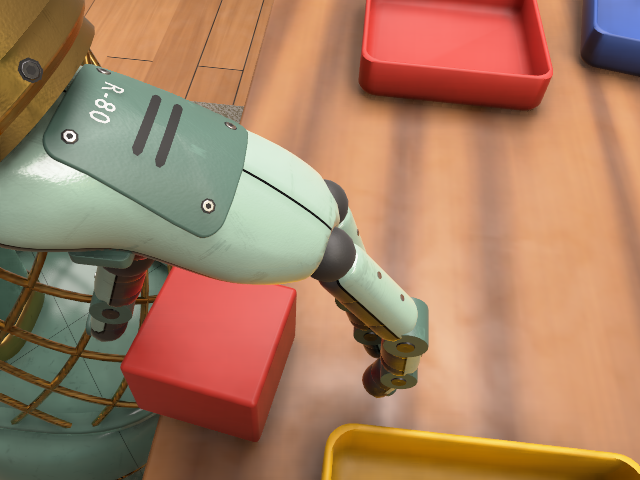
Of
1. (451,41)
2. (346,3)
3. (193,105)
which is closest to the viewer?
(193,105)

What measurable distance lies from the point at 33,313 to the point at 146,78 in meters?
0.86

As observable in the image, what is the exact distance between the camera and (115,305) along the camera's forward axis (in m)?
0.20

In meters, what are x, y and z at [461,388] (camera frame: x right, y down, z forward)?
(0.058, 0.061, 0.247)

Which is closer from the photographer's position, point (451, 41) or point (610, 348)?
point (610, 348)

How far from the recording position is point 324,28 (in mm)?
402

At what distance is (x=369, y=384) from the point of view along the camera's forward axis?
208 millimetres

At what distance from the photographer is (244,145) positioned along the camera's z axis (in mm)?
142

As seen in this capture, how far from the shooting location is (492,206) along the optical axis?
1.017 ft

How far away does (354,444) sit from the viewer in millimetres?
217

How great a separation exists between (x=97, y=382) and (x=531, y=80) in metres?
0.68

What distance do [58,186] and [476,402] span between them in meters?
0.19

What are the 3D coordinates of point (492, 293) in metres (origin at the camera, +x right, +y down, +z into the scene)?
(0.079, 0.025, 0.276)

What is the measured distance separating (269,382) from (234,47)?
5.049 ft

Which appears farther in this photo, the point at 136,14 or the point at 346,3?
the point at 136,14

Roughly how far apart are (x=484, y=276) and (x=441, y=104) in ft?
0.41

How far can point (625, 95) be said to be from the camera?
373 mm

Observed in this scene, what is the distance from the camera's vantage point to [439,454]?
0.711 ft

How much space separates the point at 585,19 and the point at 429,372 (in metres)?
0.29

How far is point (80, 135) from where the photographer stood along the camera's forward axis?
4.70 inches

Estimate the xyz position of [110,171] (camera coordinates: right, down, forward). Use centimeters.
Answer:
(-4.2, -1.4, 12.1)

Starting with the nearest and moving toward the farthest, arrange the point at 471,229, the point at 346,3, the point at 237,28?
the point at 471,229
the point at 346,3
the point at 237,28

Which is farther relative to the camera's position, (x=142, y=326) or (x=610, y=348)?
(x=610, y=348)
